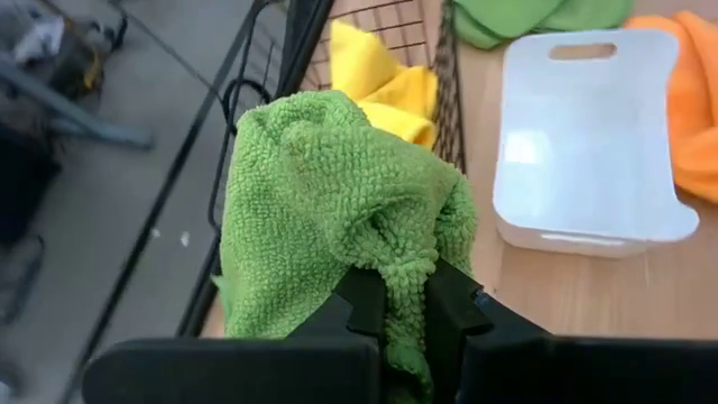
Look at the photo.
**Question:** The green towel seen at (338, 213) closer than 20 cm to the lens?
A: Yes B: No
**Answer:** A

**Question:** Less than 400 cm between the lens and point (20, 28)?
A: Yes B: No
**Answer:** A

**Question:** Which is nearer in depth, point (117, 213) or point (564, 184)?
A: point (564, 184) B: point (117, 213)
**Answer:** A

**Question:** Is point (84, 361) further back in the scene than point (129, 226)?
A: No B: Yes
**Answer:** A

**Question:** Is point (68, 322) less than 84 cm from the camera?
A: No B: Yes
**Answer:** A

